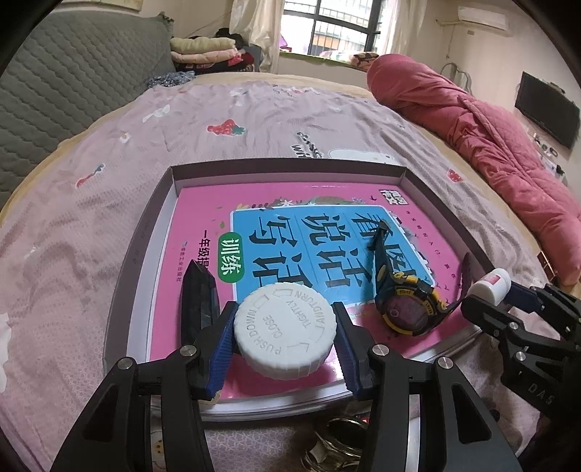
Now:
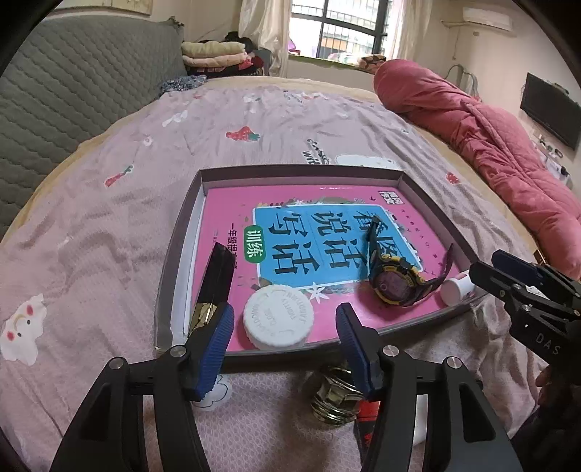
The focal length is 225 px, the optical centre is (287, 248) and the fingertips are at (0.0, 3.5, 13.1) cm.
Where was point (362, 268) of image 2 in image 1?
[366, 287]
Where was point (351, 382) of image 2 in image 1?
[350, 441]
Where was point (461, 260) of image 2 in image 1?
[476, 271]
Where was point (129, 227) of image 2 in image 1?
[92, 236]
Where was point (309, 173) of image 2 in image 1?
[299, 168]
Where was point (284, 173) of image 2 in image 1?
[270, 168]
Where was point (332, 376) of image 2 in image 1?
[328, 438]
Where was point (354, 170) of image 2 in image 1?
[351, 165]
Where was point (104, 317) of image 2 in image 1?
[61, 347]
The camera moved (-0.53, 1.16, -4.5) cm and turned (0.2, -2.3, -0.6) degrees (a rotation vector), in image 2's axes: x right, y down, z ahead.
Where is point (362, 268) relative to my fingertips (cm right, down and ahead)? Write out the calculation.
Match in image 1: (366, 287)
Lens distortion: small
Corrected for the turn = (366, 287) rotated by (-0.2, 2.3, 0.6) degrees = (376, 289)
Parallax in y = 289 - 268 = 21 px
Pixels from centre = 289 - 248 = 41 px
Depth = (focal length * move down - pixels from centre * move ahead) / parallax = (225 * 1.16 - 41 * (-4.5)) / 21 = (261 - (-184.5)) / 21 = 445.5 / 21 = 21.2 cm
Right of the camera ~ 7.5 cm
Down from the camera ~ 2.0 cm
From the fingertips = (right, down, depth) - fingertips = (7.5, 2.0, 21.2) - (0.0, 3.5, 13.1) = (7.5, -1.5, 8.1) cm
Would the fingertips close on that exact spot? no
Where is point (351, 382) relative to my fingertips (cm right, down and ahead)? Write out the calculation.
Match in image 1: (350, 441)
Lens distortion: too large to triangulate
Depth ~ 11.8 cm
Right of the camera ~ 4.0 cm
Down from the camera ~ 8.3 cm
From the fingertips = (right, down, depth) - fingertips = (4.0, 8.3, 11.8) - (0.0, 3.5, 13.1) = (4.0, 4.8, -1.3) cm
Would the fingertips close on that exact spot? no
